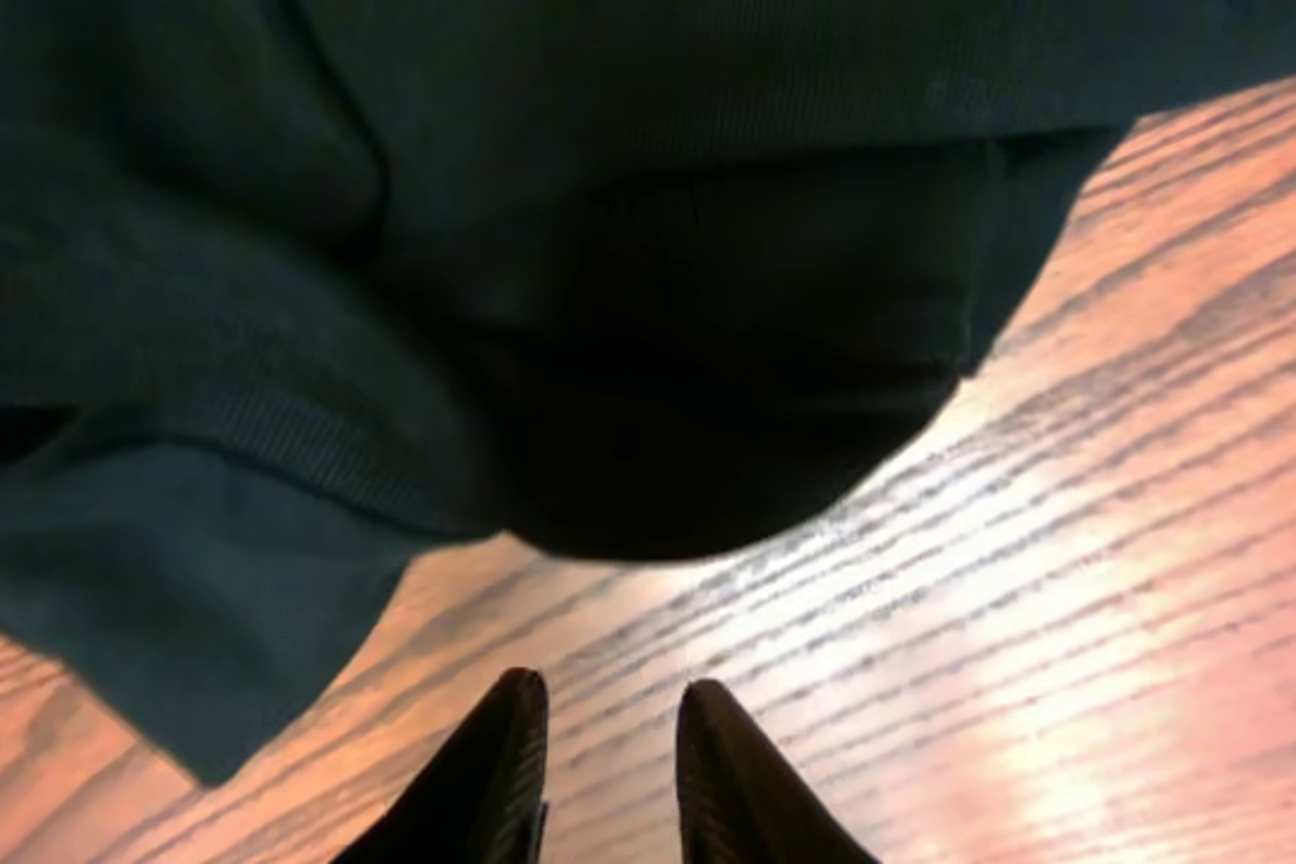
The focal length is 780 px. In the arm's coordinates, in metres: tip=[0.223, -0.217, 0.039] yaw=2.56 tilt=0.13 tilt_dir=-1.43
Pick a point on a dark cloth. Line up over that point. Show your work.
Dark cloth: at (351, 284)
Spot straight below the gripper: (631, 561)
Error right in the picture ~ -0.043 m
Error up in the picture ~ 0.045 m
Picture right, in the arm's axes = (cos(yaw), sin(yaw)) = (cos(2.56), sin(2.56)) = (-0.836, 0.549)
Picture up, in the arm's axes = (-sin(yaw), cos(yaw)) = (-0.549, -0.836)
Move = error right * picture right + error up * picture up = -0.043 * (-0.836, 0.549) + 0.045 * (-0.549, -0.836) = (0.011, -0.061) m
Goal = tip + move = (0.223, -0.217) + (0.011, -0.061) = (0.234, -0.278) m
Distance to move = sqrt(0.011**2 + (-0.061)**2) = 0.062 m
Lined up to begin with (within 0.02 m)? 0.062 >= 0.02, so no
